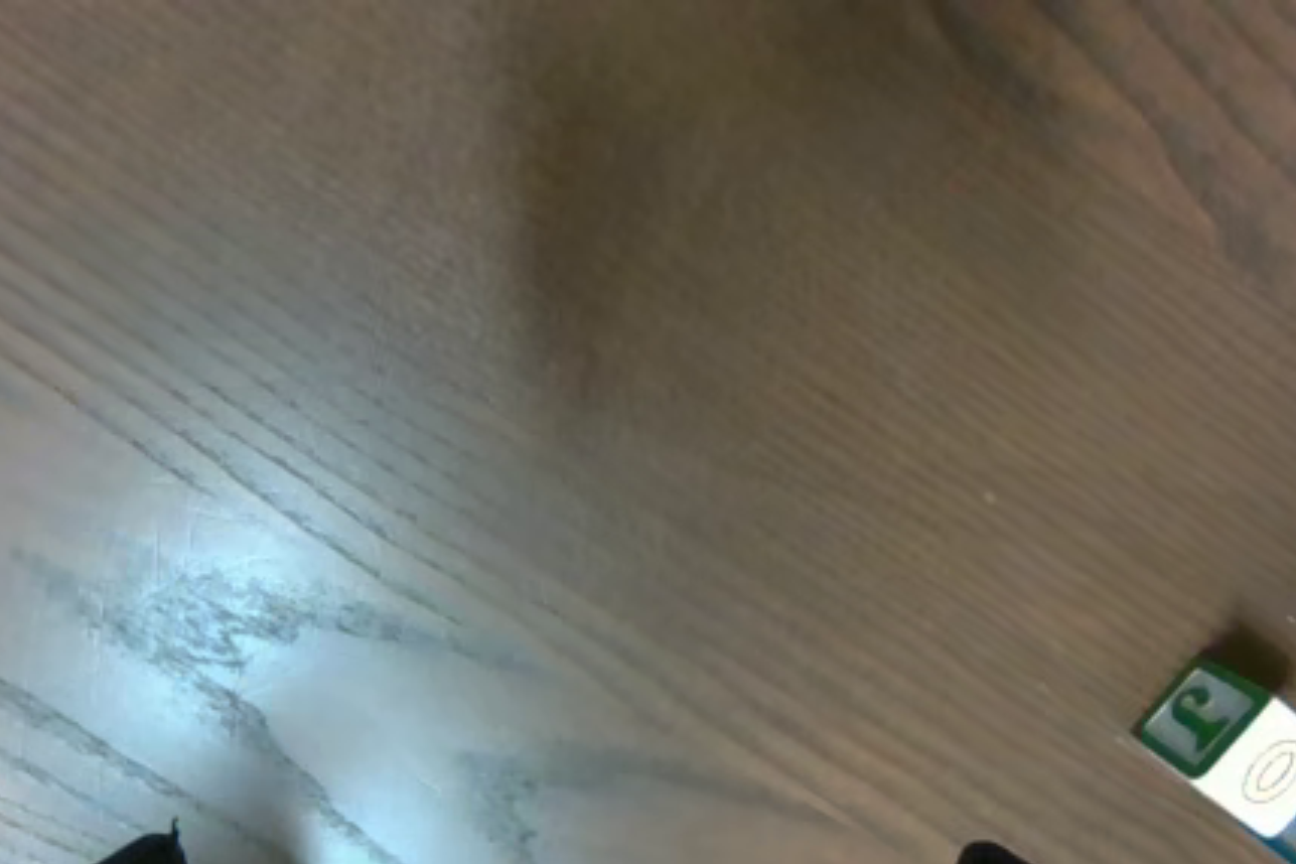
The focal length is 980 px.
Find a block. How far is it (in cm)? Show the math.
Pixel: (1221, 729)
Endpoints: (1203, 793), (1276, 700)
Size in the image = √((1276 − 1203)² + (793 − 700)²) = 118 px
Real size ≈ 3.0 cm
Depth = focal length × real size / size in the image = 980 × 3.0 / 118 = 24.9 cm
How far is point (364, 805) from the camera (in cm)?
26.5
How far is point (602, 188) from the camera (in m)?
0.232
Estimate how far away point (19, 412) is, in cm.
23.3
